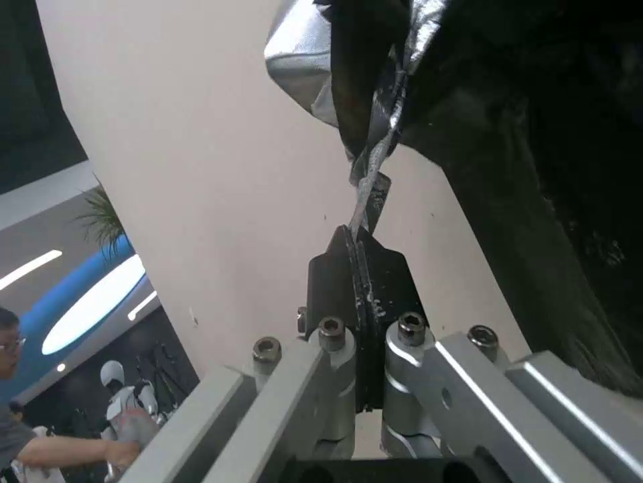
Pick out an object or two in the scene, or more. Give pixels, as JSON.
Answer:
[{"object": "bag", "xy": [375, 151]}]

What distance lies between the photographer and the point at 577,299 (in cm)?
26.9

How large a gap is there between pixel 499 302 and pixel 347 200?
0.226 meters

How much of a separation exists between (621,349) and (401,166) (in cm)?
24.1

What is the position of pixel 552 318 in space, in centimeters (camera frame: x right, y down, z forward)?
(21.7, 5.6, 30.4)

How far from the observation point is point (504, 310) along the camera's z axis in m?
0.366

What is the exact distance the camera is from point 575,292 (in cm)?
26.7

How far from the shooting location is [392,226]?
0.443m

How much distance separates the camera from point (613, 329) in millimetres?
257

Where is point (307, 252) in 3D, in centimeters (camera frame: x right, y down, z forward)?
(-2.8, 1.7, 61.0)

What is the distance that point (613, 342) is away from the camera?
263 mm

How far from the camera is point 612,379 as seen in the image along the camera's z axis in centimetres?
28.4

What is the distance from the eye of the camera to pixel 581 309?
0.893 feet
